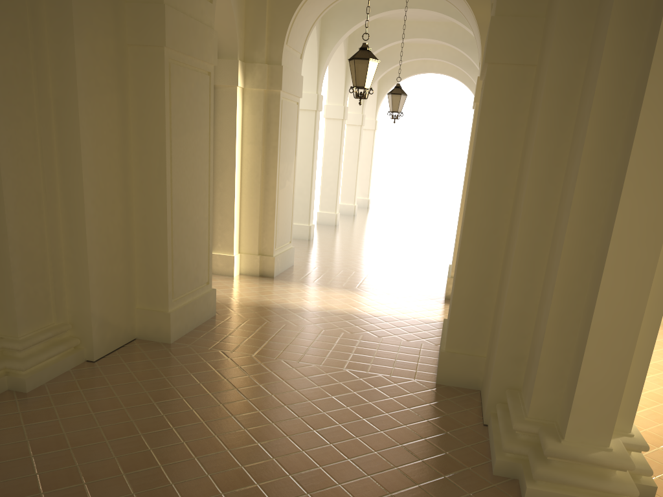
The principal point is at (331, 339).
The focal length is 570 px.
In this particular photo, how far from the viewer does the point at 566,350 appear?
188 inches

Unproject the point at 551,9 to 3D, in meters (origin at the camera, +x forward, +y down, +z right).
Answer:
(5.20, -3.02, 2.01)

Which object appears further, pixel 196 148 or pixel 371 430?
pixel 196 148

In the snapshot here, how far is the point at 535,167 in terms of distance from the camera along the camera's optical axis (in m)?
5.11

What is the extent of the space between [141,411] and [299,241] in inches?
449

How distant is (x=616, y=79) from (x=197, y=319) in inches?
236

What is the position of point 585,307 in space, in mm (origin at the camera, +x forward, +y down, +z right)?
(4578, -257, 2052)

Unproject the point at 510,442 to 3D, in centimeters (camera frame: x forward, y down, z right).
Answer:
(499, 91, 158)

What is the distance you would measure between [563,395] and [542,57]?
10.3 ft

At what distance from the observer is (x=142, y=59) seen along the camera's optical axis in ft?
21.5

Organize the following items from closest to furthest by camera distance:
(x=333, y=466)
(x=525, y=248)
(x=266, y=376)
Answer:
(x=333, y=466) < (x=525, y=248) < (x=266, y=376)

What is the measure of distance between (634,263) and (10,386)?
5.89 m

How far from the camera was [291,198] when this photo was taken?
12.3 meters

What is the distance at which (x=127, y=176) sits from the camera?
6.89 metres

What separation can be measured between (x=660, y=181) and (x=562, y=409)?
1.96m

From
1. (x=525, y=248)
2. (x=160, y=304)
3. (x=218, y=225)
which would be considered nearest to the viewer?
(x=525, y=248)

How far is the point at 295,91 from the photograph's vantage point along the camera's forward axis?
37.6 feet

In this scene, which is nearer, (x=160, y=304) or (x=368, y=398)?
(x=368, y=398)

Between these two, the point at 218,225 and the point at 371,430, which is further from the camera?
the point at 218,225

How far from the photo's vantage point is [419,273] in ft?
43.6

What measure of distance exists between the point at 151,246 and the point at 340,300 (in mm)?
4018

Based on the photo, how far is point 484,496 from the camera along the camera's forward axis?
4.68m

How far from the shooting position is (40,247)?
6.07m
